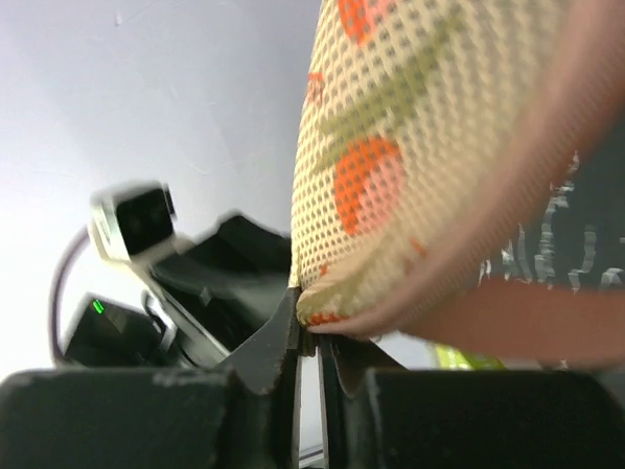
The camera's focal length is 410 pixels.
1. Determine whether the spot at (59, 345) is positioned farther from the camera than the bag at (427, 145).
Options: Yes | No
Yes
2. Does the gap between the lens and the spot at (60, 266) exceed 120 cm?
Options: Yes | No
No
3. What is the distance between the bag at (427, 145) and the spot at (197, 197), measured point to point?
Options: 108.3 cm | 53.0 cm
53.0 cm
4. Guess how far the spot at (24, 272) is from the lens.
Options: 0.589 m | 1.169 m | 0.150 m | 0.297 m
0.589 m
